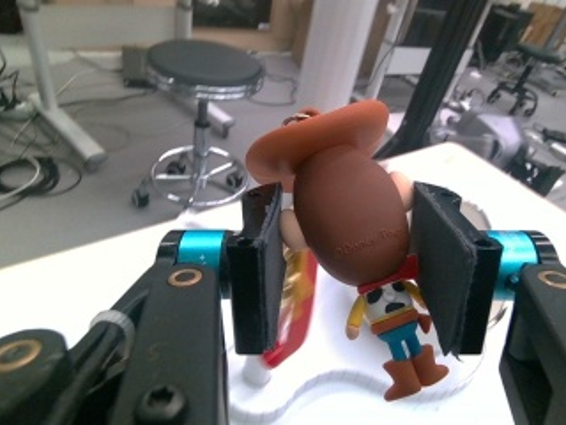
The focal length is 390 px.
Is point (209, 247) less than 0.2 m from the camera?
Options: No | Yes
Yes
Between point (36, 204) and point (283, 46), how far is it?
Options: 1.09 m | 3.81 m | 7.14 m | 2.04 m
2.04 m
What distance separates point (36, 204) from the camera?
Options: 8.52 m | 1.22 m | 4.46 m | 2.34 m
1.22 m
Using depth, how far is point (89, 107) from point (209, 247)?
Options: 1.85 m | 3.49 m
1.85 m
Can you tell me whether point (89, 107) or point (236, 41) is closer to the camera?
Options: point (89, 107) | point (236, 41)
point (89, 107)
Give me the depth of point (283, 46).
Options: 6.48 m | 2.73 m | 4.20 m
2.73 m
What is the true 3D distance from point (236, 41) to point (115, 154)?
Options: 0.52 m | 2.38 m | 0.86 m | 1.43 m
1.43 m
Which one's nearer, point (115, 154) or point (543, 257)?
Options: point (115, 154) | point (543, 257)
point (543, 257)
